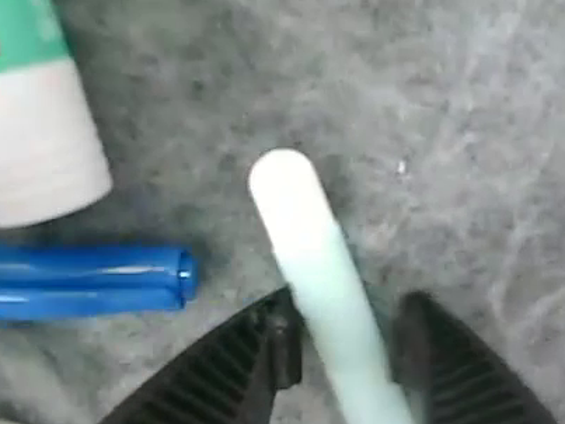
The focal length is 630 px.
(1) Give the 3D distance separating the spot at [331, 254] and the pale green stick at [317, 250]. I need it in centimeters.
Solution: 0.3 centimetres or so.
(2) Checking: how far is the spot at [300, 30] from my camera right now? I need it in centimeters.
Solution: 10.4 centimetres, roughly.
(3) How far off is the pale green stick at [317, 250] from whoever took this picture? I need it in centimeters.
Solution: 11.2 centimetres or so.
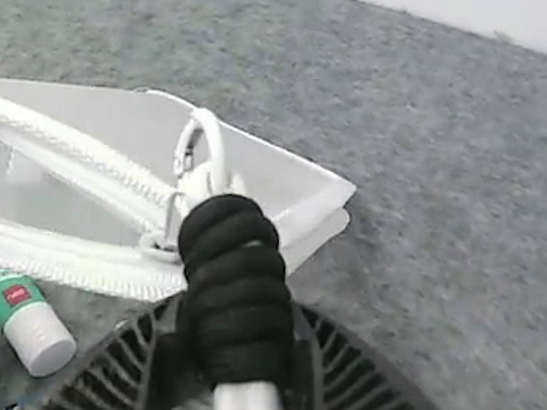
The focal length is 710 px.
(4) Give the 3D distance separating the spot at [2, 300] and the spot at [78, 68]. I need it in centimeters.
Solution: 19.6 centimetres or so.
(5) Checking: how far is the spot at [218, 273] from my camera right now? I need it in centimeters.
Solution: 12.5 centimetres, roughly.
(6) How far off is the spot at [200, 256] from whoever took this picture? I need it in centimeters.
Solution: 12.9 centimetres or so.
